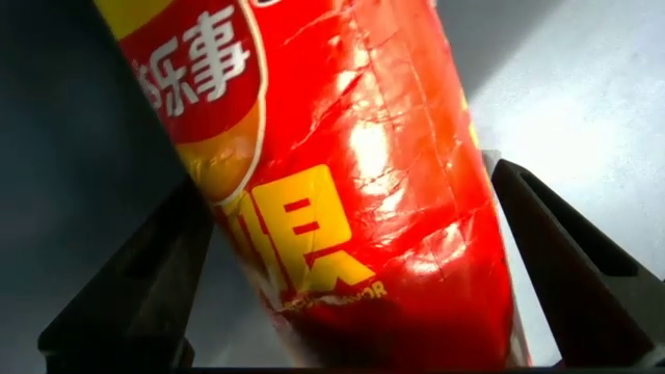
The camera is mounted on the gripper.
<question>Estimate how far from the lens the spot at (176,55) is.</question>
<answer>Approximately 6.4 cm.</answer>
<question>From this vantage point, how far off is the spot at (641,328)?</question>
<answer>Approximately 6.6 cm.</answer>
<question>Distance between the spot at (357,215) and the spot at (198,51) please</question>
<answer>Approximately 4.2 cm.</answer>
